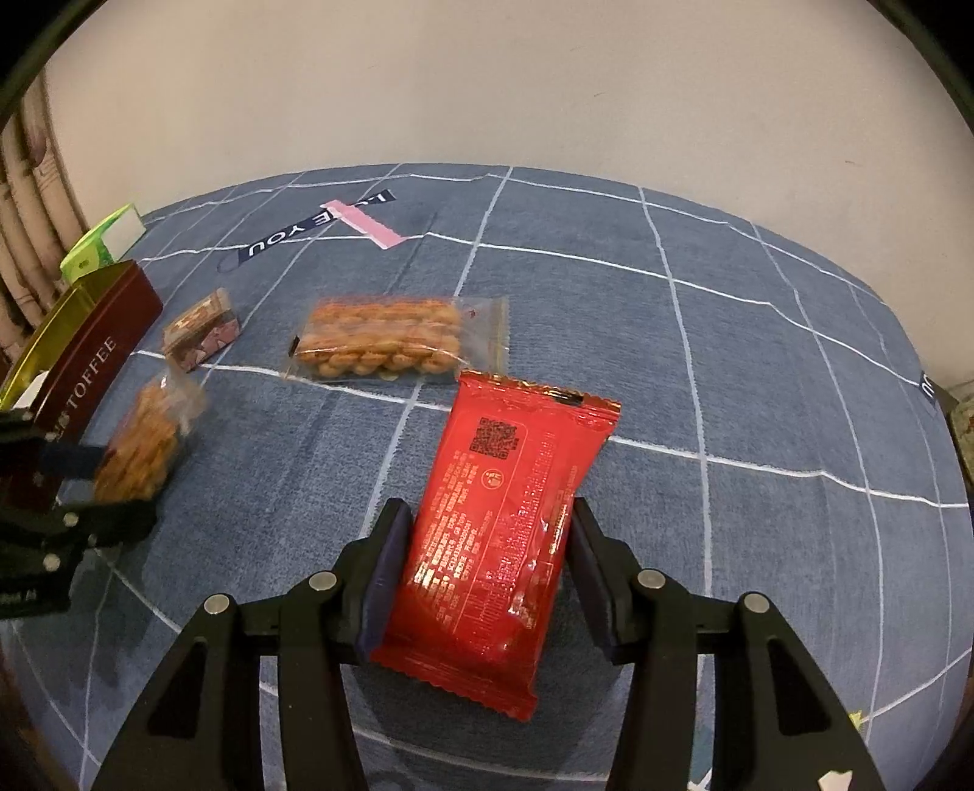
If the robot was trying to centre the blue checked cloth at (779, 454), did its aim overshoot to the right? No
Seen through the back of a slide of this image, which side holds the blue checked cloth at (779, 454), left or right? Left
